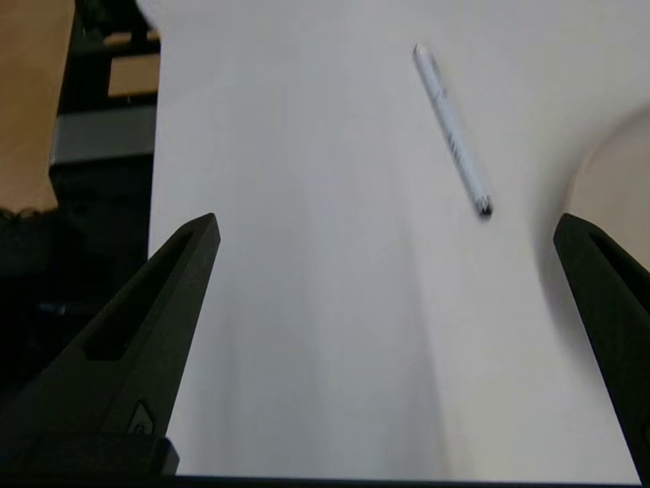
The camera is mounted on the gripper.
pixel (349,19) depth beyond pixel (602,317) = 26.7 cm
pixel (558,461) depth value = 22.6 cm
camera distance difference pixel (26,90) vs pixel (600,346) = 136.7 cm
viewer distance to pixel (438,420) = 24.0 cm
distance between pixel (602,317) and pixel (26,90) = 179.3 cm
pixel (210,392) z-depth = 25.5 cm
